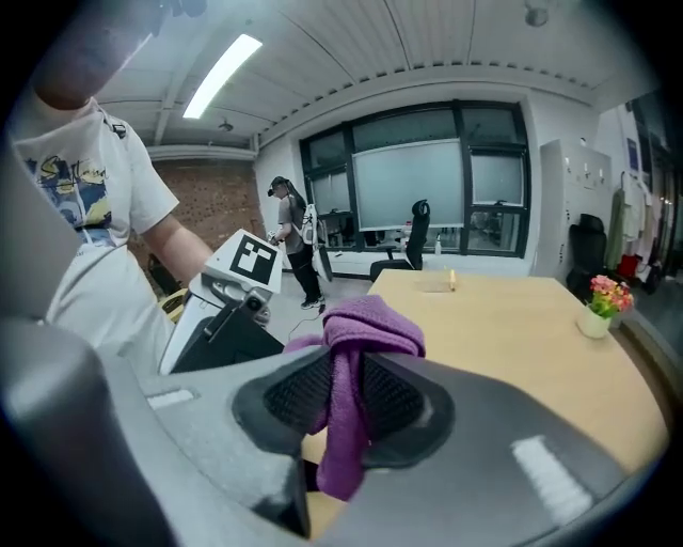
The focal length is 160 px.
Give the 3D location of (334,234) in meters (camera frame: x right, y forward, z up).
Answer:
(-0.219, 2.831, 0.634)

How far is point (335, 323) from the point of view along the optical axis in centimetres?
10.2

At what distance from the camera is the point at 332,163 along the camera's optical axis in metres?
2.367

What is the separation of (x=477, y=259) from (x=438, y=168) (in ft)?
4.302

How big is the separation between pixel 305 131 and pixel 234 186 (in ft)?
5.120

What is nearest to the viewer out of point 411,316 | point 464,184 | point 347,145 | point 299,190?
point 411,316

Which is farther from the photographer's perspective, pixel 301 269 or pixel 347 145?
pixel 347 145

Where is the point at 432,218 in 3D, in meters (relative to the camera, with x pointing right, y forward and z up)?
(1.179, 2.030, 0.713)

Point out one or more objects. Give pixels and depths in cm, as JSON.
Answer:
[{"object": "cloth", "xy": [347, 363], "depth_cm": 9.5}]

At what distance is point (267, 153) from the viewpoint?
241.2 centimetres

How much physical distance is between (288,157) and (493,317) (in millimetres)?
3102

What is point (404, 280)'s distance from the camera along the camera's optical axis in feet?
2.417

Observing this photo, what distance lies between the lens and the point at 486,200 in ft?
5.339

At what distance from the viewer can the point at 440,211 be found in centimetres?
195.2

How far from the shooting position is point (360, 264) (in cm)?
237.4

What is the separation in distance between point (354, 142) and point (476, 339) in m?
2.777

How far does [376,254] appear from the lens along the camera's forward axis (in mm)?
2459
